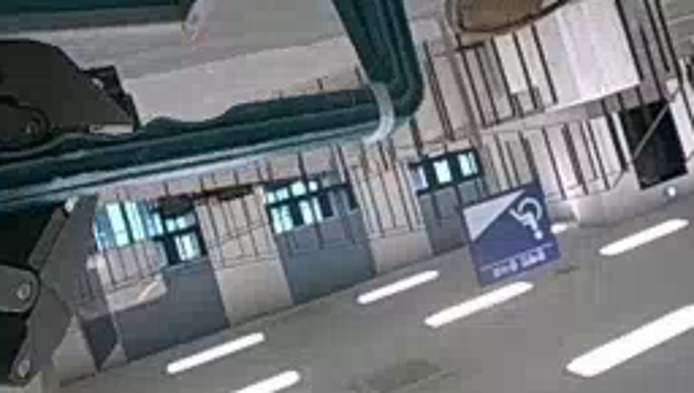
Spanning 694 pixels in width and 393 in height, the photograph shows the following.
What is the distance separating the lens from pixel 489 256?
3.855m

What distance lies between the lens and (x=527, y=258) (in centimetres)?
395.7

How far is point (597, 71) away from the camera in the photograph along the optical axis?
505.0 cm

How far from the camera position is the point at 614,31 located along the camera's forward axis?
511.3cm
